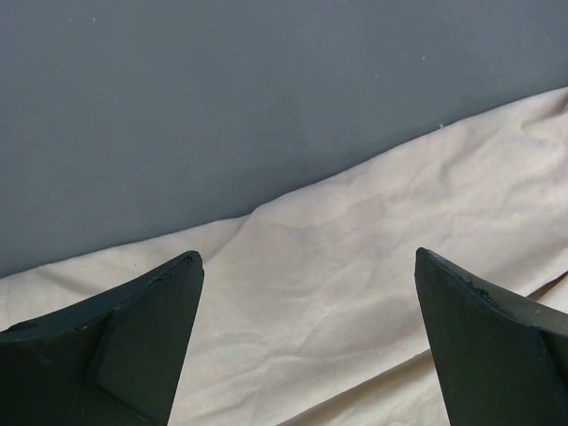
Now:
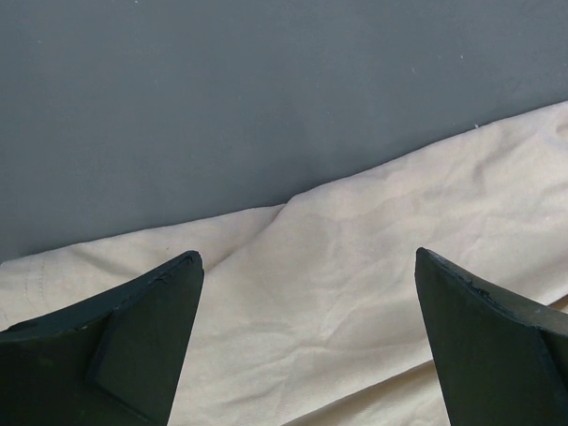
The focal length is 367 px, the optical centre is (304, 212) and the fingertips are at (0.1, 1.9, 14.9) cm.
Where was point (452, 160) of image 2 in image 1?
[417, 162]
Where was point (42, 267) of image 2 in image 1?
[8, 291]
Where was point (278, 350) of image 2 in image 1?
[251, 361]
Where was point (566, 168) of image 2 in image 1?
[532, 164]
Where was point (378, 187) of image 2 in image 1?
[343, 193]
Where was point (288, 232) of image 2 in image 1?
[253, 243]
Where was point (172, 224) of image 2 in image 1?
[140, 240]
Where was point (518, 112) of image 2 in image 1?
[482, 110]
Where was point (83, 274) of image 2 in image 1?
[51, 296]
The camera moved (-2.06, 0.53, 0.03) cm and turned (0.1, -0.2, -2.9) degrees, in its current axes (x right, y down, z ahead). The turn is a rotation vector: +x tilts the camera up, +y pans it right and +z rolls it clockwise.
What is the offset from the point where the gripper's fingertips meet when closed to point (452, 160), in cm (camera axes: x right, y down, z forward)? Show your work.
Match in image 1: (417, 162)
Lens distortion: small
With the camera's turn undone = (417, 162) rotated by (-0.1, 0.2, 2.9) degrees = (421, 168)
Shift in x = 421 − 452 = -31 px
Pixels from centre = 421 − 304 = 117 px
Depth = (focal length × move right − pixels from centre × move ahead) ÷ shift = (367 × (-2.06) − 117 × 0.03) ÷ (-31) = (-756.02 − 3.51) ÷ (-31) = -759.53 ÷ (-31) = 24.5 cm
Right of the camera = (x − centre x) × depth ÷ focal length = (452 − 304) × 24.5 ÷ 367 = 9.9 cm
Down from the camera = (y − centre y) × depth ÷ focal length = (160 − 212) × 24.5 ÷ 367 = -3.5 cm
Offset = (right, down, depth) − fingertips = (9.9, -3.5, 24.5) − (0.1, 1.9, 14.9) = (9.8, -5.4, 9.6) cm
Between the fingers? no
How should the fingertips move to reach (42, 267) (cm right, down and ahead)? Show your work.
Match in image 1: (8, 291)
Lens distortion: small
With the camera's turn undone = (8, 291) rotated by (-0.1, 0.2, 2.9) degrees = (6, 276)
Shift in x = 6 − 42 = -36 px
Pixels from centre = 6 − 304 = -298 px
Depth = (focal length × move right − pixels from centre × move ahead) ÷ shift = (367 × (-2.06) − (-298) × 0.03) ÷ (-36) = (-756.02 − (-8.94)) ÷ (-36) = -747.08 ÷ (-36) = 20.8 cm
Right of the camera ≈ -15.1 cm
Down from the camera ≈ 3.2 cm
Offset = (right, down, depth) − fingertips = (-15.1, 3.2, 20.8) − (0.1, 1.9, 14.9) = (-15.2, 1.3, 5.9) cm
Between the fingers? no
